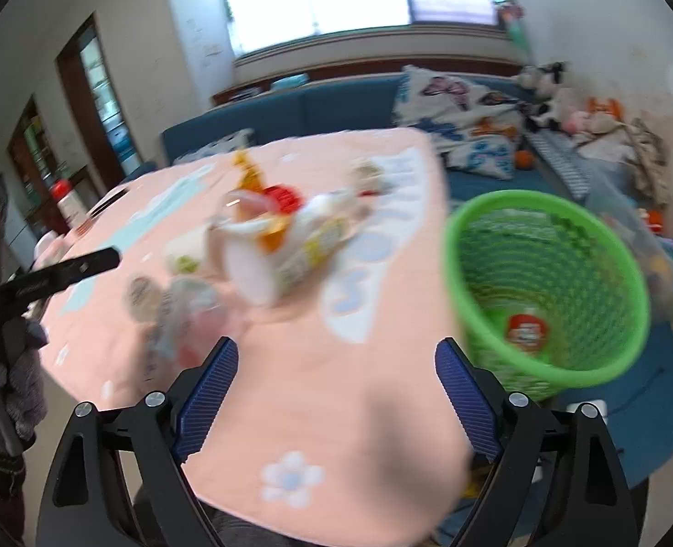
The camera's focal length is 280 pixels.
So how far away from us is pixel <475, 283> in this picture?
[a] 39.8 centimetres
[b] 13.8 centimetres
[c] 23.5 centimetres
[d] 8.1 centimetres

a

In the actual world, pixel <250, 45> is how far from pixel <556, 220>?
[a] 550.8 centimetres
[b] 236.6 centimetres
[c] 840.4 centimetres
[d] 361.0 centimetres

b

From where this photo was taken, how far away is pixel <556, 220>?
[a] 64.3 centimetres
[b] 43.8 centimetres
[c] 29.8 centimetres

c

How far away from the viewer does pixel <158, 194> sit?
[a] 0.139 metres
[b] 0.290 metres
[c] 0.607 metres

c

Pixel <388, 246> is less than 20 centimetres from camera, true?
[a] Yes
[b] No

b

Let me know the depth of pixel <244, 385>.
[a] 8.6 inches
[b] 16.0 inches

a

